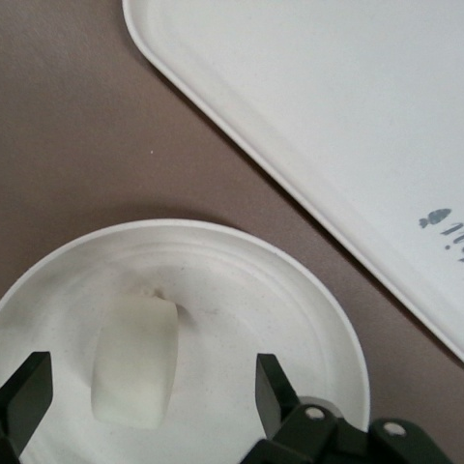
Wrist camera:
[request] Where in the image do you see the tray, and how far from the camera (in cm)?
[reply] <367, 127>, 18.0 centimeters
